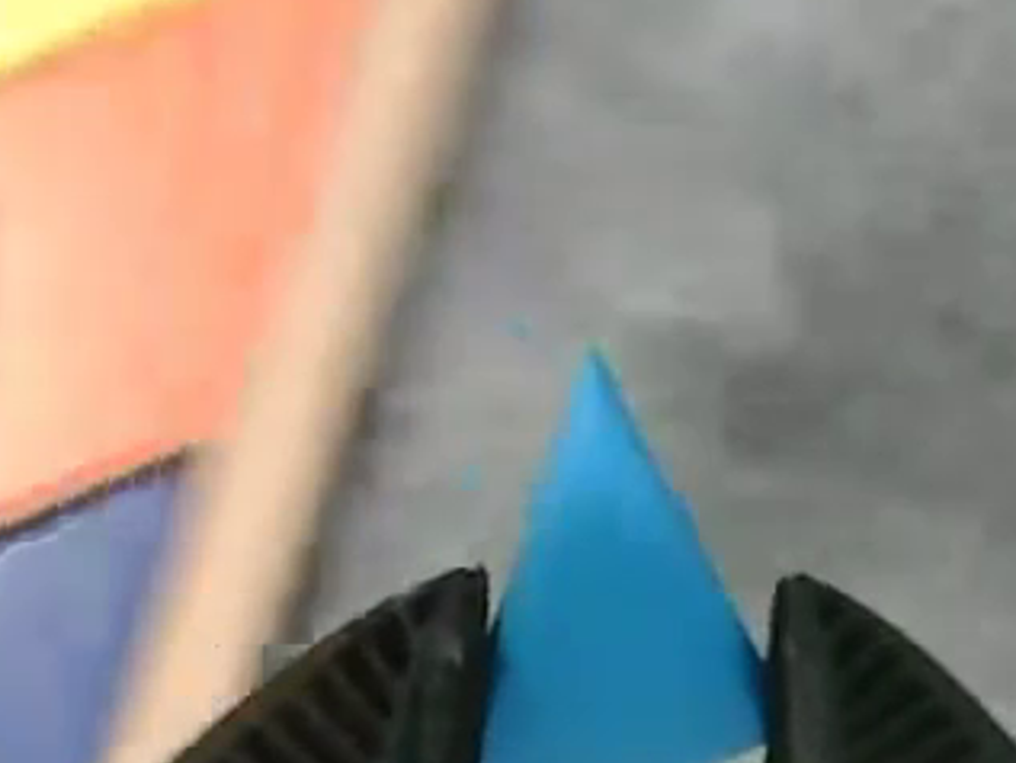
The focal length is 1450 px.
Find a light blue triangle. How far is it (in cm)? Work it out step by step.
Location: (604, 553)
Edge pixels: (494, 615), (761, 708)
Span in pixels = √((761 − 494)² + (708 − 615)²) = 283 px
Real span ≈ 2.3 cm
Distance = focal length × real span / span in pixels = 1450 × 2.3 / 283 = 11.8 cm
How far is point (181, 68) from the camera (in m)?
0.13
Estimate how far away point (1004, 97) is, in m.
0.14
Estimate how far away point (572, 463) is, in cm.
11.6
